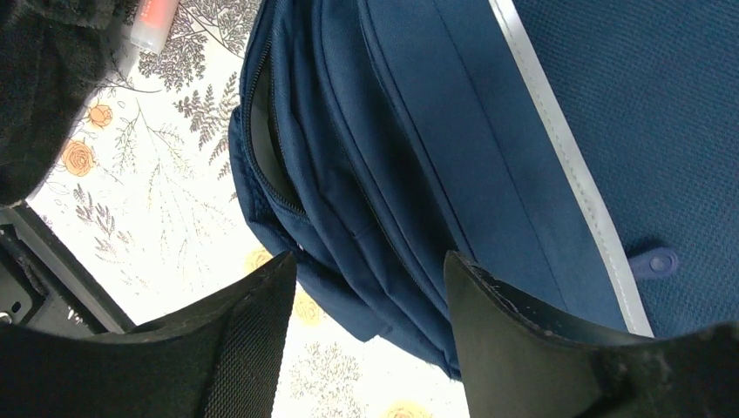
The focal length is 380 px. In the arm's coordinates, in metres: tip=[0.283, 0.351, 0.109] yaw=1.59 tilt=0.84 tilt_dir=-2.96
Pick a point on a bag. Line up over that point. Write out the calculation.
Bag: pixel (409, 158)
Where the gripper would land: (383, 248)
Offset right in the picture ≈ 0.013 m
Offset up in the picture ≈ 0.042 m
Picture right, in the arm's axes = (cos(yaw), sin(yaw)) = (cos(1.59), sin(1.59)) = (-0.019, 1.000)
Picture up, in the arm's axes = (-sin(yaw), cos(yaw)) = (-1.000, -0.019)
Move = offset right × picture right + offset up × picture up = 0.013 × (-0.019, 1.000) + 0.042 × (-1.000, -0.019) = (-0.042, 0.012) m
New position = tip + move = (0.283, 0.351) + (-0.042, 0.012) = (0.241, 0.363) m
Distance to move = √((-0.042)² + 0.012²) = 0.044 m
Lined up before moving (within 0.02 m)? 0.044 ≥ 0.02, so no
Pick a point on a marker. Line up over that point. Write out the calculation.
Marker: pixel (158, 30)
Where the gripper would land: (383, 248)
Offset right in the picture ≈ -0.168 m
Offset up in the picture ≈ 0.142 m
Picture right, in the arm's axes = (cos(yaw), sin(yaw)) = (cos(1.59), sin(1.59)) = (-0.019, 1.000)
Picture up, in the arm's axes = (-sin(yaw), cos(yaw)) = (-1.000, -0.019)
Move = offset right × picture right + offset up × picture up = -0.168 × (-0.019, 1.000) + 0.142 × (-1.000, -0.019) = (-0.139, -0.171) m
New position = tip + move = (0.283, 0.351) + (-0.139, -0.171) = (0.144, 0.180) m
Distance to move = √((-0.139)² + (-0.171)²) = 0.220 m
Lined up before moving (within 0.02 m)? 0.220 ≥ 0.02, so no
